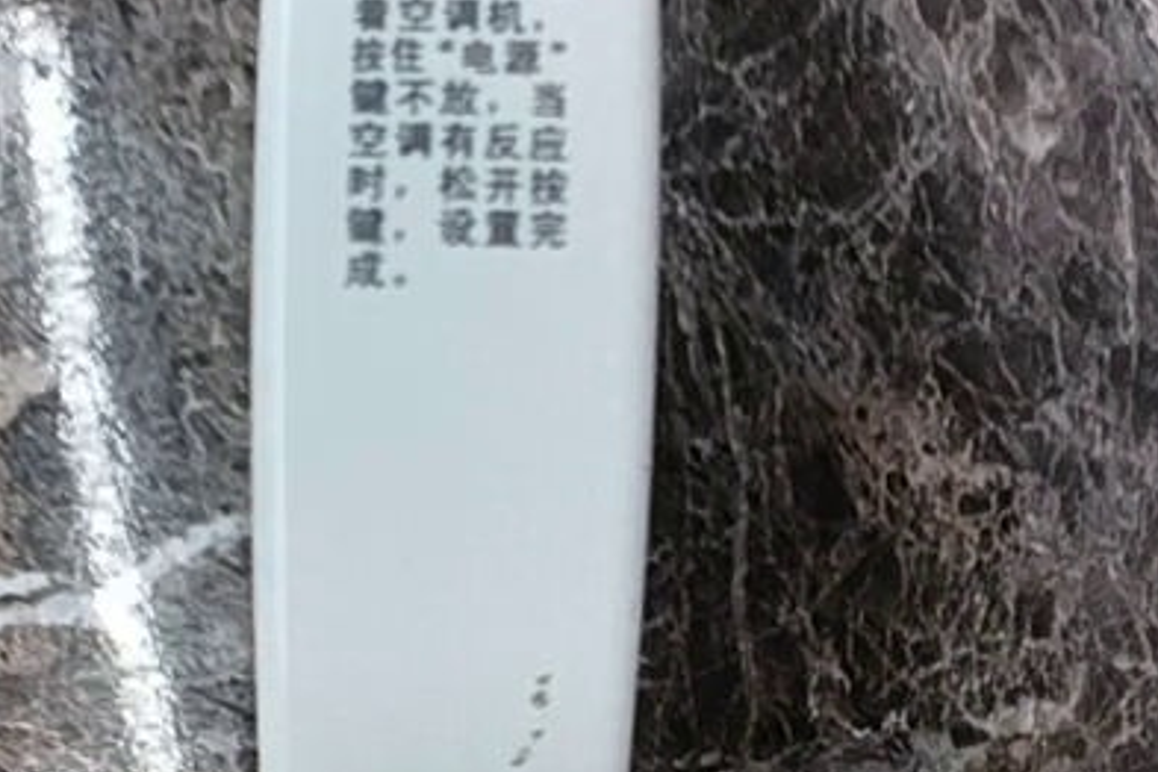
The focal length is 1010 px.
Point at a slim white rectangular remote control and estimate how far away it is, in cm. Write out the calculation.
Pixel: (461, 33)
Endpoints: (254, 332), (651, 338)
Span in the image = √((651 − 254)² + (338 − 332)²) = 397 px
Physical span ≈ 2.7 cm
Distance from the camera = focal length × physical span ÷ span in the image = 1010 × 2.7 ÷ 397 = 6.9 cm
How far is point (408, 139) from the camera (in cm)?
6.7
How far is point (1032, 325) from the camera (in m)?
0.14
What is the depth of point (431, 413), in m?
0.07
